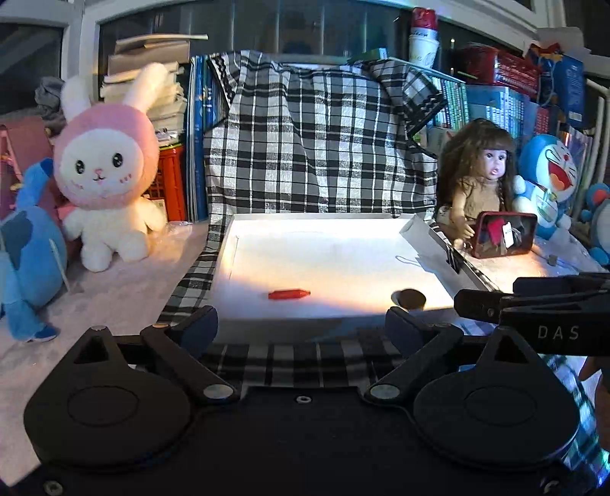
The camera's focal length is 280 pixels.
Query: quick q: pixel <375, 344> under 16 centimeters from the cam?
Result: No
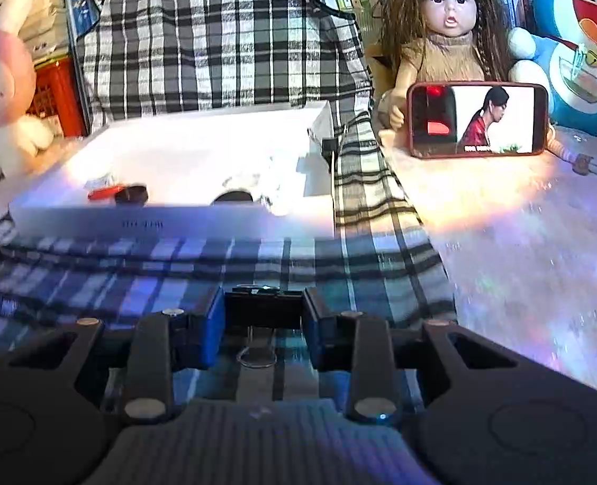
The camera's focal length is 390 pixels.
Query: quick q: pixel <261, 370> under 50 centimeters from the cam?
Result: Yes
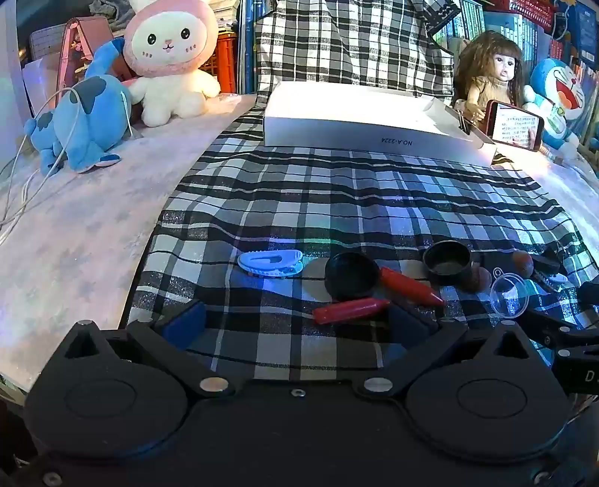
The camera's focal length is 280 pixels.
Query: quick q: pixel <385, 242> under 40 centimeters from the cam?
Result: Yes
